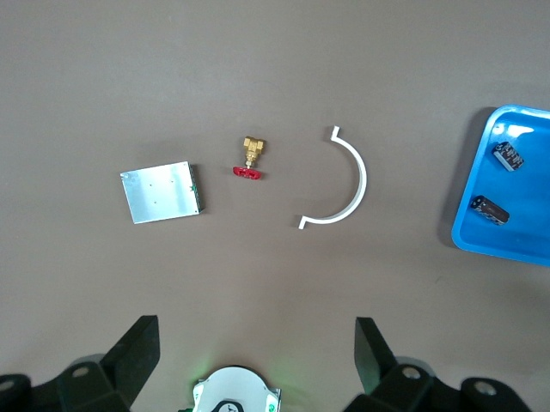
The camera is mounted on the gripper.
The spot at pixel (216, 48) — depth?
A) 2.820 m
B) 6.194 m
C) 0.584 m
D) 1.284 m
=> C
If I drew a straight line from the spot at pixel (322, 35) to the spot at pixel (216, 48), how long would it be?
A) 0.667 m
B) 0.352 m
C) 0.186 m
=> C
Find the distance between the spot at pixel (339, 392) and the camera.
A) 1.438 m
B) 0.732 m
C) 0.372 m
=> B
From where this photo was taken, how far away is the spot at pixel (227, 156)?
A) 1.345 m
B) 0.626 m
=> B
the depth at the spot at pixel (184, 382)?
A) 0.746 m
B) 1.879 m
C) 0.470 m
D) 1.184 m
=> A
